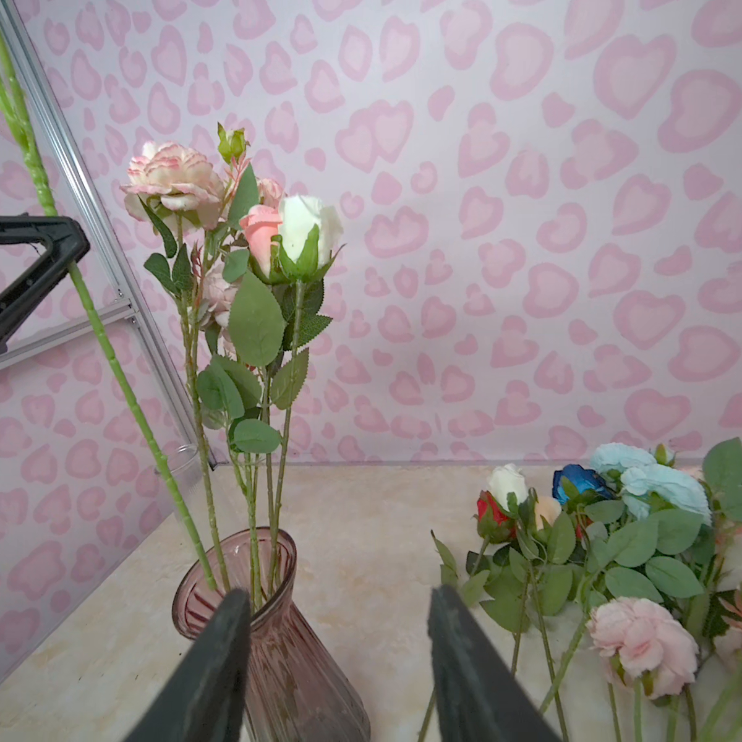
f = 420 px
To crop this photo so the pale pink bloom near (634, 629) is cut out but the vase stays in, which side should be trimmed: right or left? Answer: right
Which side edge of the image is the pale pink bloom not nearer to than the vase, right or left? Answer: left
